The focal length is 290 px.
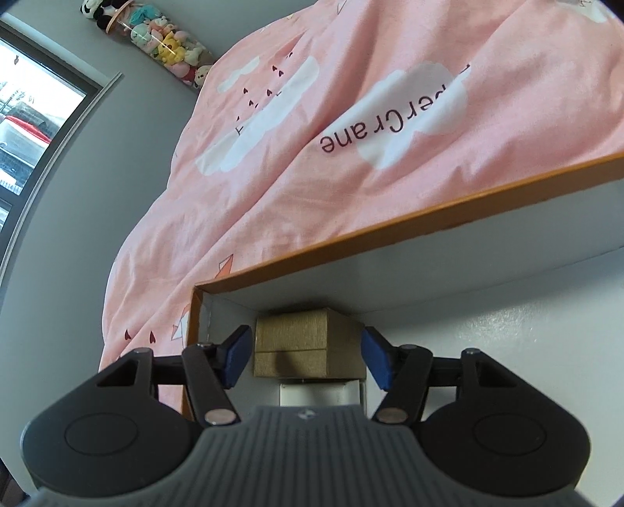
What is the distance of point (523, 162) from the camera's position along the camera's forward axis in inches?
6.42

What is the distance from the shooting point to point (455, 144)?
7.93 inches

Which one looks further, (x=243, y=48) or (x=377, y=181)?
(x=243, y=48)

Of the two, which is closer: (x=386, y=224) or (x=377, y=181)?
(x=386, y=224)

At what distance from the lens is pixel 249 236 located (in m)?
0.27

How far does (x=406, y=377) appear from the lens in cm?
7.5

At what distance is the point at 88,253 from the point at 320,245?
1234 millimetres

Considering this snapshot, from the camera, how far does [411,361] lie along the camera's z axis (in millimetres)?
85

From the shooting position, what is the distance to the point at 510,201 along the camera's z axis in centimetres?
8.7

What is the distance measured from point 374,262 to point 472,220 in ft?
0.16

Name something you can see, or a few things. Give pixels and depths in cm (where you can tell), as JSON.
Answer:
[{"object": "small gold box", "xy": [293, 343], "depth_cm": 17.7}, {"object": "window", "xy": [23, 116]}, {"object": "orange box", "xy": [351, 249], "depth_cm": 12.2}]

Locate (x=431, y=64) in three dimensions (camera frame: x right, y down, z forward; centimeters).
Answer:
(11.0, -17.9, 20.1)

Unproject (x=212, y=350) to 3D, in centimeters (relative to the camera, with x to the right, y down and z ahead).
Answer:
(-3.5, 3.2, 9.8)

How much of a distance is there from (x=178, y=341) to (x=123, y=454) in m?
0.25

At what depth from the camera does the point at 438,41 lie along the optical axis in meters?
0.19

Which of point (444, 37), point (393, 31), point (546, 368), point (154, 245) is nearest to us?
point (546, 368)

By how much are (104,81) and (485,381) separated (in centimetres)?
163.8

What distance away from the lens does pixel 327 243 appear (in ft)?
0.39
